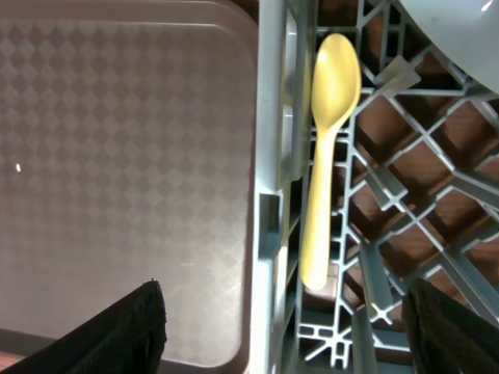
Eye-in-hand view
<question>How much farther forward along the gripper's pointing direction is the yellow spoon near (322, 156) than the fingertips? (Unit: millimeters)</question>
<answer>Still 125 mm.</answer>
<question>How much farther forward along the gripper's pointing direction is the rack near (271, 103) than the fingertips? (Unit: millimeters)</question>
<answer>Still 65 mm.</answer>
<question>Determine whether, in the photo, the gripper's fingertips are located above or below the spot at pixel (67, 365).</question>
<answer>In the photo, the gripper's fingertips are above the spot at pixel (67, 365).</answer>
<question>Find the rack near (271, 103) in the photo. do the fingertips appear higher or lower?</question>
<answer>In the photo, the fingertips appear lower than the rack near (271, 103).</answer>
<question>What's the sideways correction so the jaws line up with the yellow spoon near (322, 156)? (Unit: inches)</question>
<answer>Should be 1.0 in right.</answer>
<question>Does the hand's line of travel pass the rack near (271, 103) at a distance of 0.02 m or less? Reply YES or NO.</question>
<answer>NO</answer>
